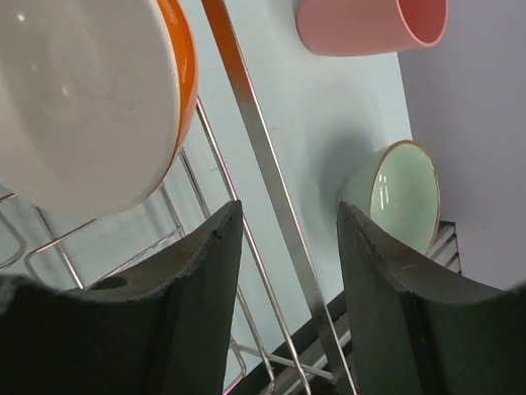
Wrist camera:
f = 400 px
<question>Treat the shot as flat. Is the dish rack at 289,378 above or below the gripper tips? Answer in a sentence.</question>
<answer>In the shot, the dish rack at 289,378 is below the gripper tips.</answer>
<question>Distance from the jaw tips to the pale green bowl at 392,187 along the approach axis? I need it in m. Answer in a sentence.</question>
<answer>In the pointing direction, the distance still to close between the jaws and the pale green bowl at 392,187 is 0.150 m.</answer>
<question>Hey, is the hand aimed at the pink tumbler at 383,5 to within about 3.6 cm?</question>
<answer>No</answer>
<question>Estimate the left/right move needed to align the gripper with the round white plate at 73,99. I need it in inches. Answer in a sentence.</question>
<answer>The left-right offset of the round white plate at 73,99 with respect to the end effector is 2.8 in left.</answer>
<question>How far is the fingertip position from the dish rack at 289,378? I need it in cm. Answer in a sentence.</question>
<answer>Right now, the dish rack at 289,378 is 25.9 cm from the gripper tips.</answer>
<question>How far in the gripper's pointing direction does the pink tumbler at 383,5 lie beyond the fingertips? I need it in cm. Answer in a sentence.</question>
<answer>Ignoring sideways offset, the pink tumbler at 383,5 is ahead of the fingertips along the gripper's axis by 17.4 cm.</answer>
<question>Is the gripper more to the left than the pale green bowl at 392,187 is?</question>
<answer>Yes</answer>
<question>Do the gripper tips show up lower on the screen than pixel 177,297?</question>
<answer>No.</answer>
